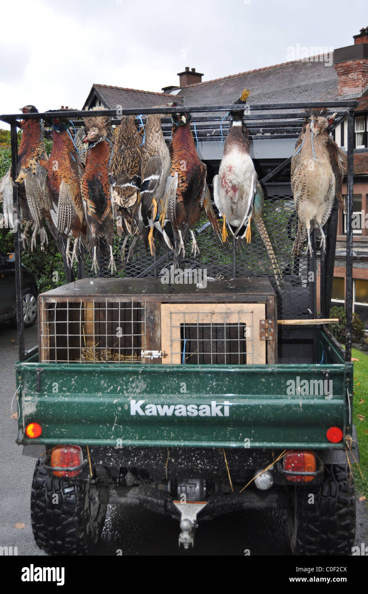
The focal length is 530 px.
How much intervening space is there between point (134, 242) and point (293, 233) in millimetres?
1993

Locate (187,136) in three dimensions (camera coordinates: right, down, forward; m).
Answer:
(0.03, -1.13, 3.71)

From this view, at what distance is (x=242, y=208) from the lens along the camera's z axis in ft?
12.5

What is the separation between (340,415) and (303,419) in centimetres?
21

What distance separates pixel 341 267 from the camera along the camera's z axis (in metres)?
19.4

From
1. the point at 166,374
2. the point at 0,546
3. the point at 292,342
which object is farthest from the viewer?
the point at 292,342

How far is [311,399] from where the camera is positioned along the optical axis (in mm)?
3129

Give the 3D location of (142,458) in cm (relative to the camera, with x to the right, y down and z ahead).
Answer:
(-26, 102, 333)

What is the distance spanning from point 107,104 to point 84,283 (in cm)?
2037

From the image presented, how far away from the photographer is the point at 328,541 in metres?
3.45

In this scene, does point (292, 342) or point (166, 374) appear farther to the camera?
point (292, 342)

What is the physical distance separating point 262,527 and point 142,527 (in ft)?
3.23

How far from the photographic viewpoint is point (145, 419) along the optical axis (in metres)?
3.21

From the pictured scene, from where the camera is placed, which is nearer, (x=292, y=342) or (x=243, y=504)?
(x=243, y=504)

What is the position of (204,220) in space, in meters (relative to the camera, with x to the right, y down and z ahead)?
(0.22, -0.82, 5.60)

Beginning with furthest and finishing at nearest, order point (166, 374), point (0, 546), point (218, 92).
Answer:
point (218, 92) → point (0, 546) → point (166, 374)

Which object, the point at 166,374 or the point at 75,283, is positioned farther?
the point at 75,283

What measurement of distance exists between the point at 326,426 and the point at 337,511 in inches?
27.9

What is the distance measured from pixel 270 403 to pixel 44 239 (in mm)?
2232

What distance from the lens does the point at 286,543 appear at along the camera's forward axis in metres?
4.04

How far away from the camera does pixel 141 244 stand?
5.70 metres

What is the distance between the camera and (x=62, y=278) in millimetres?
8445

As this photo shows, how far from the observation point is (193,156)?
3693 millimetres
